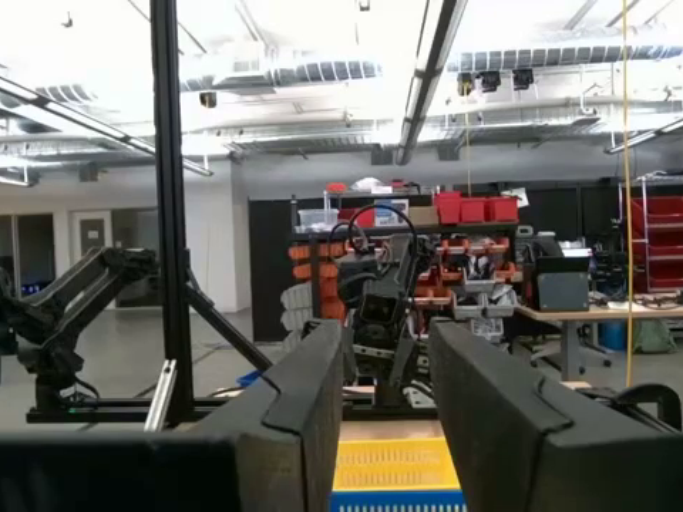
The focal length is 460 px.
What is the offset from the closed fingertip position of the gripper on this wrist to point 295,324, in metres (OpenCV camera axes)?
(-0.308, 0.425, 2.862)

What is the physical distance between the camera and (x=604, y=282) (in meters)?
2.727

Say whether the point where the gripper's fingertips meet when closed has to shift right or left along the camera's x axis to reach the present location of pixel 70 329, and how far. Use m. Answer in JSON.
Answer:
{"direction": "left", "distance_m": 0.482}

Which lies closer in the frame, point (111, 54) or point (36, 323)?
point (36, 323)

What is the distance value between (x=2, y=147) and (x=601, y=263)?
18.389 ft

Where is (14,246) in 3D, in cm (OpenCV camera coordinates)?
(-355.4, -10.0, 496.5)

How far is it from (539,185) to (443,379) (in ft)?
15.872

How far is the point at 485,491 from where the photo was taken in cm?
7.5

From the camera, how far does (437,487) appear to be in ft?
1.415

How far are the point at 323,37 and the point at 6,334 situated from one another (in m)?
3.361

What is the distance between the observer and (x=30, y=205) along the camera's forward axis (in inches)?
197.16

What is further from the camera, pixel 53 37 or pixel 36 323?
pixel 53 37

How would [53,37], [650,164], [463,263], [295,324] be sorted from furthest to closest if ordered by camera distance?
[650,164], [53,37], [295,324], [463,263]

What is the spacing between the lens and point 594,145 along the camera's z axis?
474.3 cm

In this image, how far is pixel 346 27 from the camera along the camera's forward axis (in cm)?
342.4

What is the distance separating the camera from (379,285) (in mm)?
596

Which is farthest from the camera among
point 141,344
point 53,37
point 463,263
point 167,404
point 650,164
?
point 650,164

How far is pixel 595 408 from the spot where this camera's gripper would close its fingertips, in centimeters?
5.2

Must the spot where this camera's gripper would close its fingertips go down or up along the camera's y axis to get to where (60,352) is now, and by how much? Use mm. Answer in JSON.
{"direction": "down", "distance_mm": 147}

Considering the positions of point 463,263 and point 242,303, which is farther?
point 242,303

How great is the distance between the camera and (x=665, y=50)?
11.178ft

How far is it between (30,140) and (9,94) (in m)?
0.935

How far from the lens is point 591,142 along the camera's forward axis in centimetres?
474.5

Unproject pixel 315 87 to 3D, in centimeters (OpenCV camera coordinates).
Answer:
(-23.4, -148.9, 408.8)

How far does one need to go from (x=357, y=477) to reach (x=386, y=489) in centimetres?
6.0

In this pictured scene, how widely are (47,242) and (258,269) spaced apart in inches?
93.58

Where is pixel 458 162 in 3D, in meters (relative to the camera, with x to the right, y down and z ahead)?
(1.241, -0.985, 4.899)
